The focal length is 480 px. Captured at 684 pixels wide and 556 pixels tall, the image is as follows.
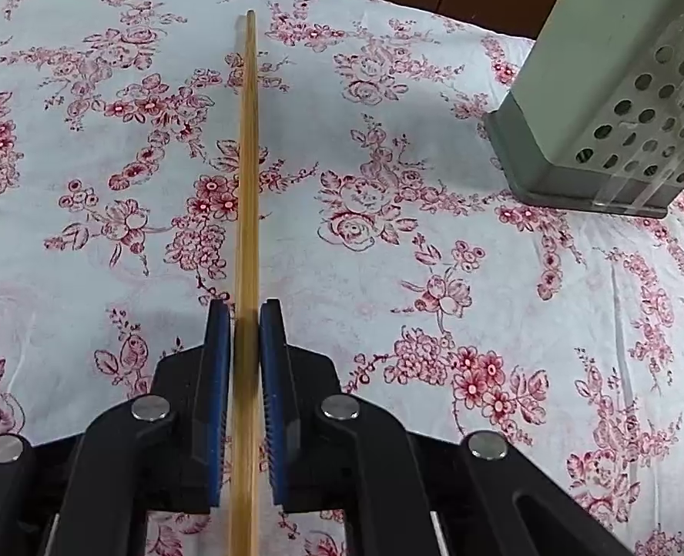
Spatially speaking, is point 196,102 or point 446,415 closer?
point 446,415

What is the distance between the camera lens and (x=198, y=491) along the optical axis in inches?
2.64

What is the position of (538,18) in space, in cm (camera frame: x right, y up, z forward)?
(68.8, 79.4, 129.9)

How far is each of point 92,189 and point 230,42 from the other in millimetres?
102

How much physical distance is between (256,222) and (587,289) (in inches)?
5.40

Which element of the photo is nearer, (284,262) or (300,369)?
(300,369)

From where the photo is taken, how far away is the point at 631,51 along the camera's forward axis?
131mm

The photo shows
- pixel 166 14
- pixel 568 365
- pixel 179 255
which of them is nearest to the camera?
pixel 179 255

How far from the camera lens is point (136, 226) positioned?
0.14m

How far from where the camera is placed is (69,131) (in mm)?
145

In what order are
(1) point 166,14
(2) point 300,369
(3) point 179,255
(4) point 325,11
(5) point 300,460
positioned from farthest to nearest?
1. (4) point 325,11
2. (1) point 166,14
3. (3) point 179,255
4. (2) point 300,369
5. (5) point 300,460

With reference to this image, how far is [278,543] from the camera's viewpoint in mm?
105

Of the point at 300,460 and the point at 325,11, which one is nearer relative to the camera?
the point at 300,460

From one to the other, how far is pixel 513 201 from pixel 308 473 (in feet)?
0.52

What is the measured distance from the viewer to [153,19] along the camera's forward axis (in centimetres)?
18.7

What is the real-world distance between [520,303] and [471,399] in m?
0.04

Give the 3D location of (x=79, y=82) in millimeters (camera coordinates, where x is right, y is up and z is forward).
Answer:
(-104, 77, 157)

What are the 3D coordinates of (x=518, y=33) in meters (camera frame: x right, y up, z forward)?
(0.621, 0.758, 1.344)

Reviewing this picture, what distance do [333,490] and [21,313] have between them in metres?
0.10

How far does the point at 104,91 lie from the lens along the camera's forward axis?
0.16m

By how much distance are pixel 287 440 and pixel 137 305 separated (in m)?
0.07

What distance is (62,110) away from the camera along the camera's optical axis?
0.487ft

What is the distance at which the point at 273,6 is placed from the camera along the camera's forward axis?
216mm
